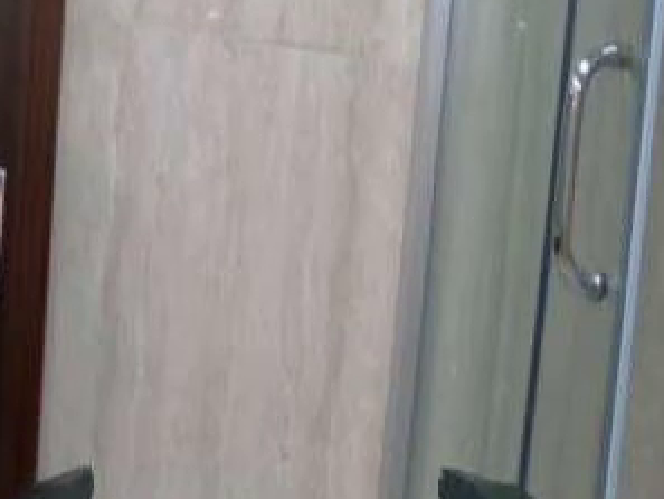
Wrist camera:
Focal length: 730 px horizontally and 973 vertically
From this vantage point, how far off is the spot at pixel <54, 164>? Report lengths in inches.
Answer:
38.5
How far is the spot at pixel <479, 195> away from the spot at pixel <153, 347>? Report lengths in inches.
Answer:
19.9
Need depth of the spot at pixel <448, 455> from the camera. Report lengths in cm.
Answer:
110.7
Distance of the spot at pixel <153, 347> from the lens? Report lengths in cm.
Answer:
104.3
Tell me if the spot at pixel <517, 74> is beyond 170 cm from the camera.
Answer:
No.
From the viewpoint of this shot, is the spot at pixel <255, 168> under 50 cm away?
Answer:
No.
